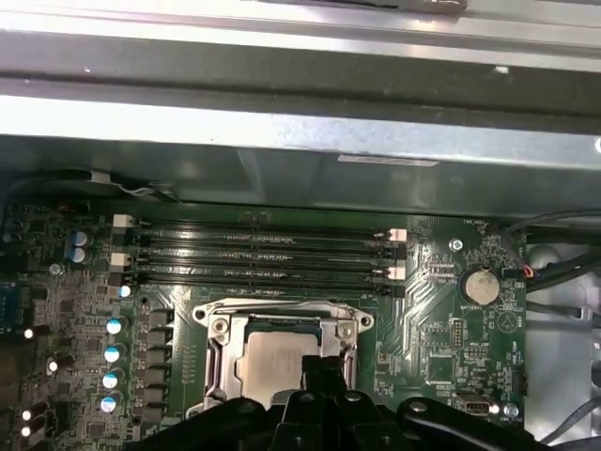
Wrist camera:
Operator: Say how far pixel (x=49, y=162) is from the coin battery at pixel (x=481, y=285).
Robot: 0.222 m
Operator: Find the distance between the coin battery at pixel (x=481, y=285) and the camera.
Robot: 0.212 m
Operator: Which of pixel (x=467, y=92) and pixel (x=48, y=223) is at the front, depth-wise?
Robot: pixel (x=467, y=92)
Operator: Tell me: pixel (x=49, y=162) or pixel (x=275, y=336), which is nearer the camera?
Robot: pixel (x=49, y=162)
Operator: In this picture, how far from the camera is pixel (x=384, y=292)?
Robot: 0.201 m
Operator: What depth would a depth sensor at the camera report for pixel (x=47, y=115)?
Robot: 0.066 m
